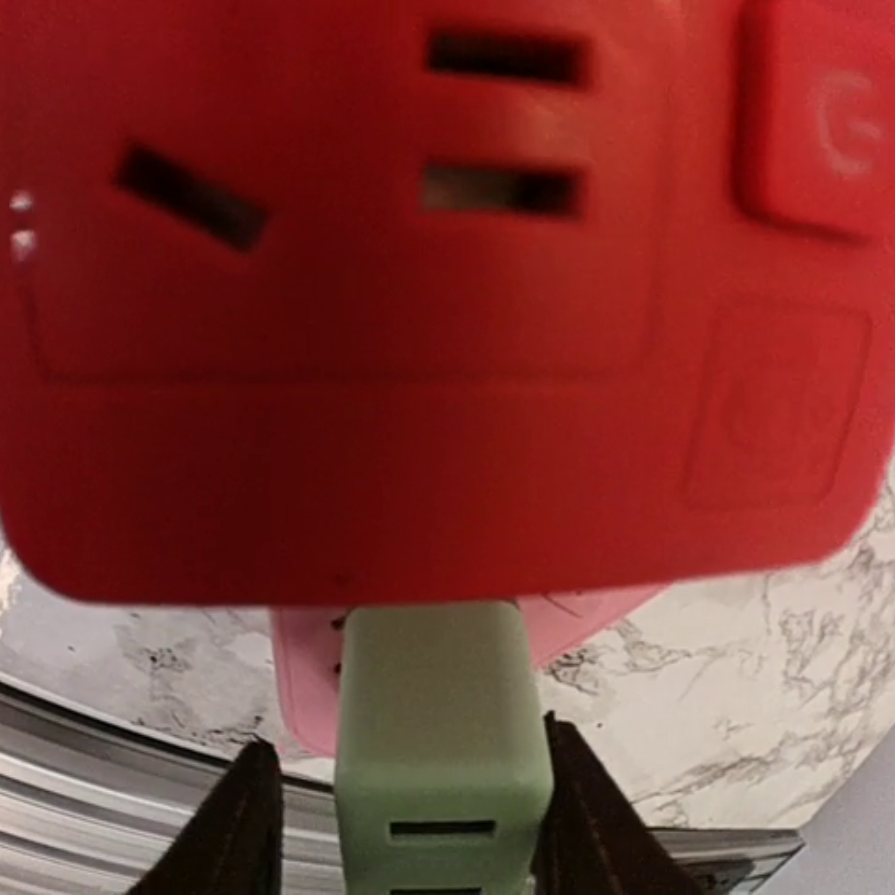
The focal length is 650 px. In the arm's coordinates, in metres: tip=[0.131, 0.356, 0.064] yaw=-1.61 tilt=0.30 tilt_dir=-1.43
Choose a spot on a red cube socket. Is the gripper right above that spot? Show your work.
Red cube socket: pixel (414, 299)
Going straight down, the gripper lands at: (396, 769)
Offset right in the picture ≈ -0.010 m, ignoring height (the point only appears right of the landing spot because of the viewpoint)
Offset up in the picture ≈ 0.079 m
Picture right, in the arm's axes = (cos(yaw), sin(yaw)) = (cos(-1.61), sin(-1.61)) = (-0.039, -0.999)
Picture up, in the arm's axes = (-sin(yaw), cos(yaw)) = (0.999, -0.039)
Move = offset right × picture right + offset up × picture up = -0.010 × (-0.039, -0.999) + 0.079 × (0.999, -0.039) = (0.079, 0.007) m
Target = tip + move = (0.131, 0.356) + (0.079, 0.007) = (0.210, 0.363) m
Distance to move = √(0.079² + 0.007²) = 0.079 m
Lined up (within 0.02 m)? 0.079 ≥ 0.02, so no
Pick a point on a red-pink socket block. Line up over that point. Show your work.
Red-pink socket block: pixel (306, 634)
Going straight down, the gripper lands at: (396, 769)
Offset right in the picture ≈ -0.008 m
Offset up in the picture ≈ 0.010 m
Picture right, in the arm's axes = (cos(yaw), sin(yaw)) = (cos(-1.61), sin(-1.61)) = (-0.039, -0.999)
Picture up, in the arm's axes = (-sin(yaw), cos(yaw)) = (0.999, -0.039)
Move = offset right × picture right + offset up × picture up = -0.008 × (-0.039, -0.999) + 0.010 × (0.999, -0.039) = (0.010, 0.008) m
Target = tip + move = (0.131, 0.356) + (0.010, 0.008) = (0.141, 0.364) m
Distance to move = √(0.010² + 0.008²) = 0.013 m
Lined up already (within 0.02 m)? 0.013 < 0.02, so yes
